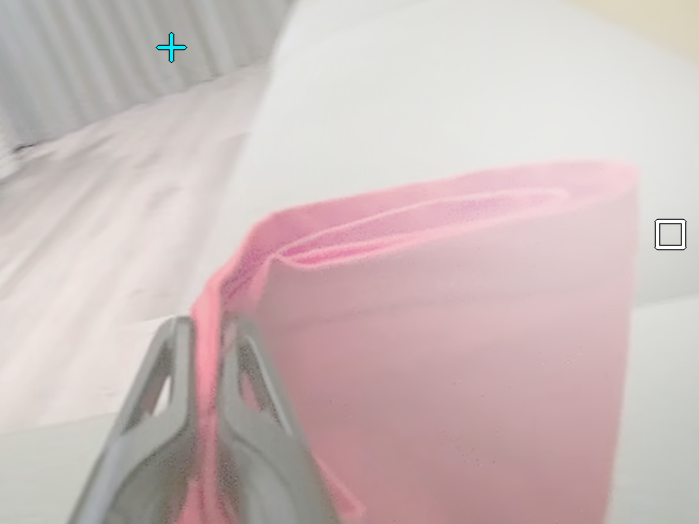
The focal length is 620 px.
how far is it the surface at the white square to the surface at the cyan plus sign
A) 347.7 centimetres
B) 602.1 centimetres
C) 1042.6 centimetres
A)
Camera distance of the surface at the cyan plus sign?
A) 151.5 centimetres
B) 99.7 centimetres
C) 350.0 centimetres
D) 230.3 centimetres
C)
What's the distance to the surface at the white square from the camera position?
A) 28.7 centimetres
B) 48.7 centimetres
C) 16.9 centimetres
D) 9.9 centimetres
B)
